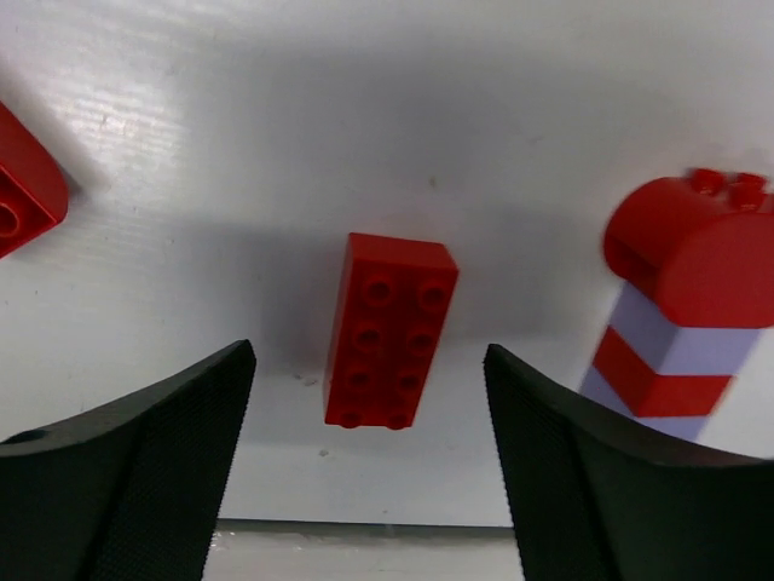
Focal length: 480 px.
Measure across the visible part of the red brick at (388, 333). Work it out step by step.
Real span ≈ 6.4 cm
Opposite edges: (372, 426), (406, 239)
Span in pixels = √((406 - 372)² + (426 - 239)²) = 190 px
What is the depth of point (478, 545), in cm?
23.8
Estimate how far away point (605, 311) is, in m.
0.176
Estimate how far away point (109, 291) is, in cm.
14.3
